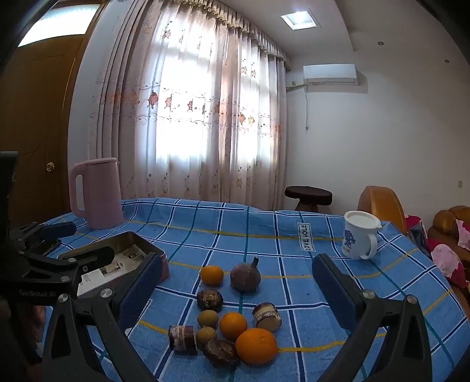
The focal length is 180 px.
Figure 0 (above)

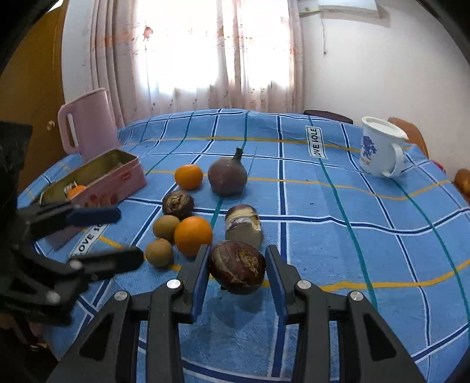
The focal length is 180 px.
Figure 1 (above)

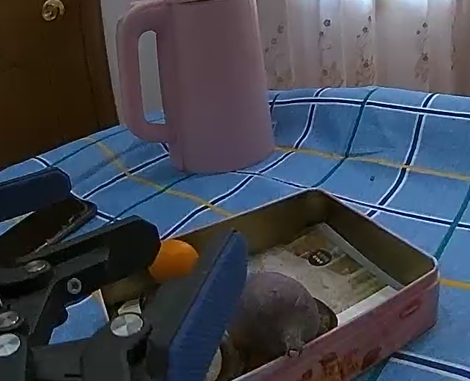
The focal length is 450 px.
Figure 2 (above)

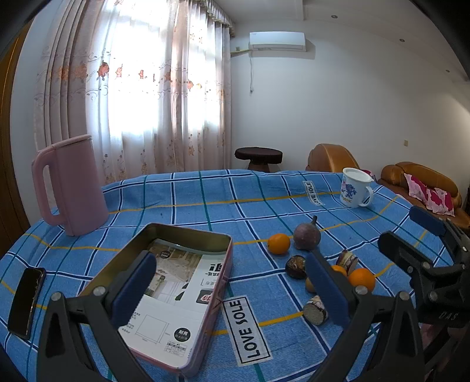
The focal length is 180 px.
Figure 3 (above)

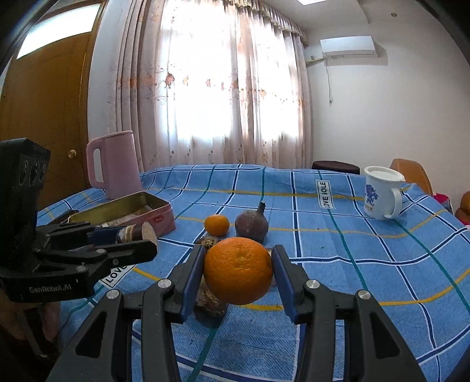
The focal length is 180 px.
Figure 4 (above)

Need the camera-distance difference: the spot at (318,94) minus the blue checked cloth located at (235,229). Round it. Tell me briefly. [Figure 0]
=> I'd say 1.6m.
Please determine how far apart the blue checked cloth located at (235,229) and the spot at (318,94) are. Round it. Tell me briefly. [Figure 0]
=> Straight line: 2.6m.
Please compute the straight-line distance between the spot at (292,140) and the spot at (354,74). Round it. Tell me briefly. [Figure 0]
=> Straight line: 1.4m.
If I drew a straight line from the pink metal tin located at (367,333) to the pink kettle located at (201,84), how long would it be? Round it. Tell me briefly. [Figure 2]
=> ~0.4m
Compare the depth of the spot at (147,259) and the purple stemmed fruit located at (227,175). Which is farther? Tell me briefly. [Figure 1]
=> The purple stemmed fruit located at (227,175).
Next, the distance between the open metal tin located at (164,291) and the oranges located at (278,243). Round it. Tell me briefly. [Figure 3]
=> I get 0.2m.
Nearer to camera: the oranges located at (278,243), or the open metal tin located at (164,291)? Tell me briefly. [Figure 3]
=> The open metal tin is closer to the camera.
